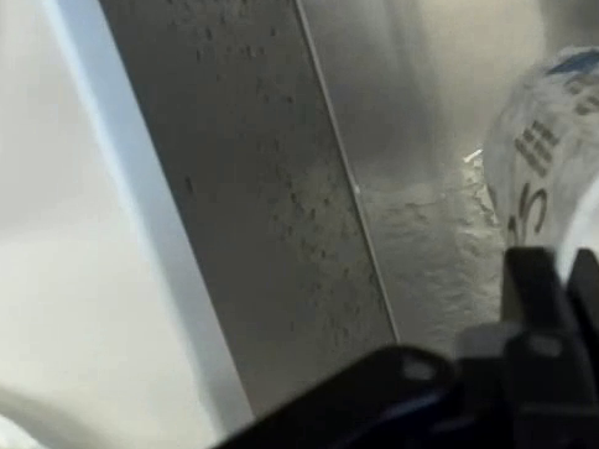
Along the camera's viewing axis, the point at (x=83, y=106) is 23.9 cm out.
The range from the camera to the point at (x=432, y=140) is 38.2 cm.
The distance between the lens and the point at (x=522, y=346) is 12.6 cm.
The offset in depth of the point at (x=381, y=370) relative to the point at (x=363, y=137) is -27.1 cm.
